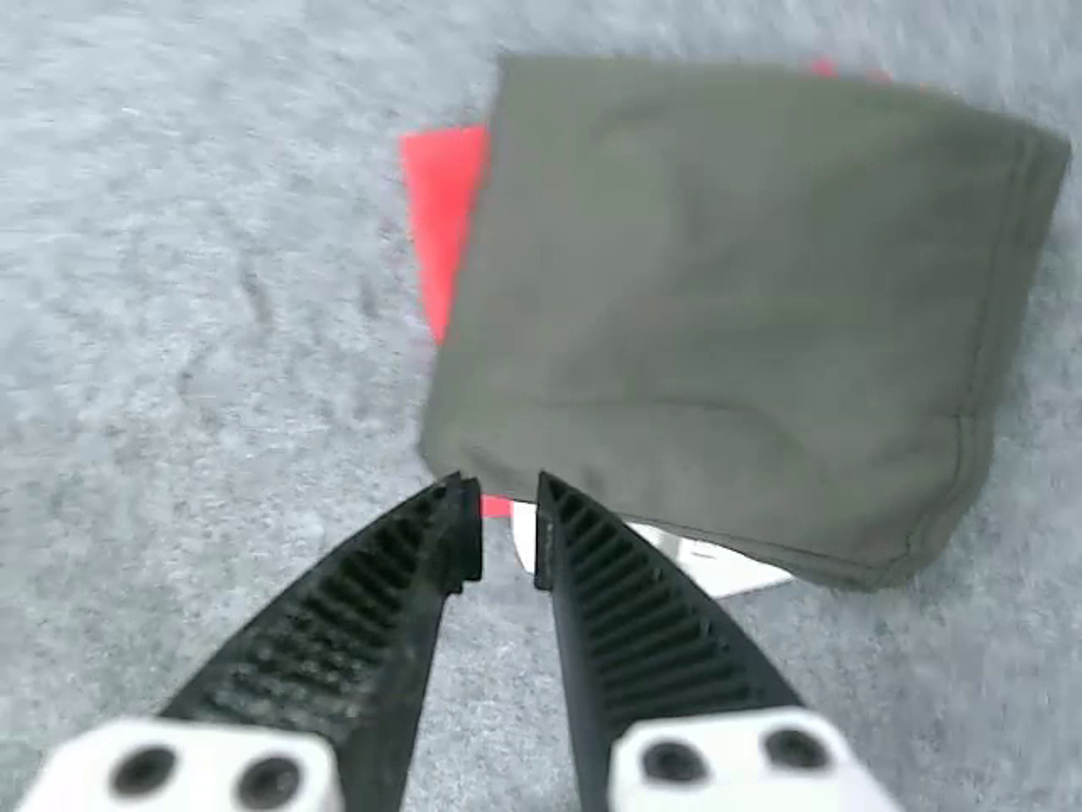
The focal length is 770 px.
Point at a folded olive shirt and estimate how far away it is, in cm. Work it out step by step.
Location: (727, 288)
Opposite edges: (469, 230), (1006, 371)
Span in the image = √((1006 − 469)² + (371 − 230)²) = 555 px
Real span ≈ 19.4 cm
Depth = focal length × real span / span in the image = 770 × 19.4 / 555 = 26.9 cm
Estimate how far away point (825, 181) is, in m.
0.260
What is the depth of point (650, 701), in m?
0.088
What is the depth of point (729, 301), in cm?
26.7
